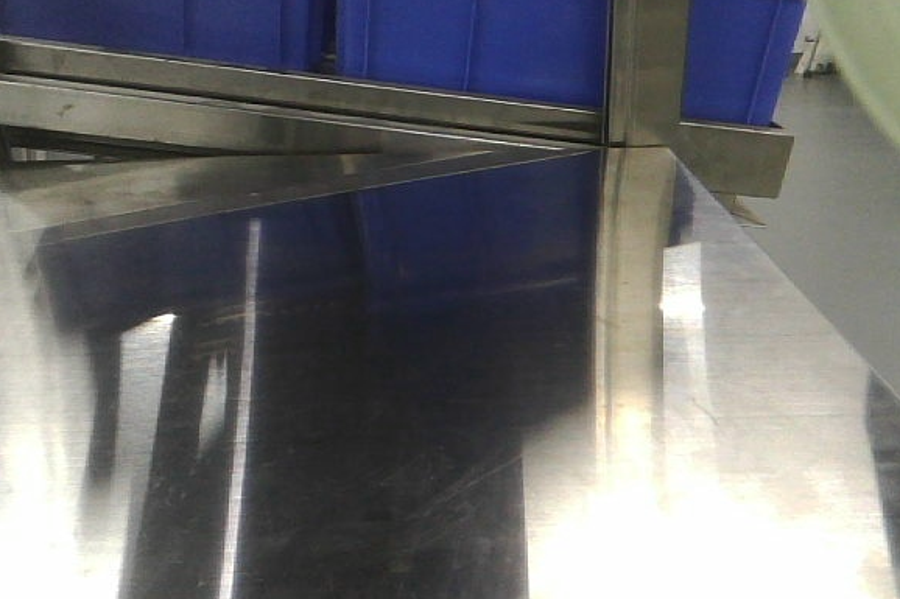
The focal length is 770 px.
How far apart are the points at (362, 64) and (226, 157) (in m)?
0.162
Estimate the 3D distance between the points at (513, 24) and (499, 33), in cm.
1.6
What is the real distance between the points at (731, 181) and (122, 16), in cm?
66.4
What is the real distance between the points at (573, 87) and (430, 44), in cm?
14.9
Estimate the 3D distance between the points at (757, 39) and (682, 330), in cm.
49.0
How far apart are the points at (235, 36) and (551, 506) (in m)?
0.720
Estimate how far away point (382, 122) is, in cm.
74.5
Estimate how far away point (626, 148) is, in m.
0.710
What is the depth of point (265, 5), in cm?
82.0
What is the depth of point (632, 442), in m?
0.306
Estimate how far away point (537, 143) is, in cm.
75.5
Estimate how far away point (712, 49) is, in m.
0.767
